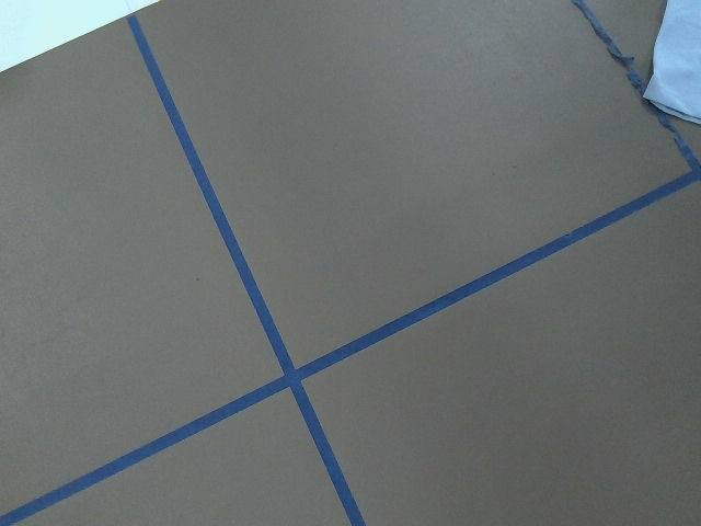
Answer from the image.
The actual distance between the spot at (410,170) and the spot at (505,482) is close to 275 millimetres.
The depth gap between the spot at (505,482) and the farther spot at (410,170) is 64 millimetres.
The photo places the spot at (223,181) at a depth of 471 millimetres.
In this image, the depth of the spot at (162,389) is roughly 429 millimetres.
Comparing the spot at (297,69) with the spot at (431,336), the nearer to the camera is the spot at (431,336).
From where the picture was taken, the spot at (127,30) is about 513 millimetres away.
